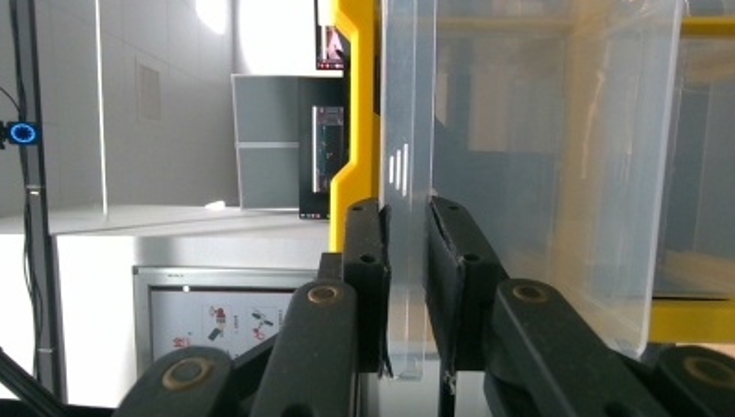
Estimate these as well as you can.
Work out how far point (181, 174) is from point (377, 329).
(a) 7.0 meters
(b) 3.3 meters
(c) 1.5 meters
(b) 3.3 meters
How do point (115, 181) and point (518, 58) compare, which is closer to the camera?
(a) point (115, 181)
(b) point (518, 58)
(b) point (518, 58)
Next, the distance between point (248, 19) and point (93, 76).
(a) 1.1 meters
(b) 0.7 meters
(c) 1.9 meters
(c) 1.9 meters
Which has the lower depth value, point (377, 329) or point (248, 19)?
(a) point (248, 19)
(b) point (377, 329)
(b) point (377, 329)
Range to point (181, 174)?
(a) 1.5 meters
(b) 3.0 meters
(b) 3.0 meters
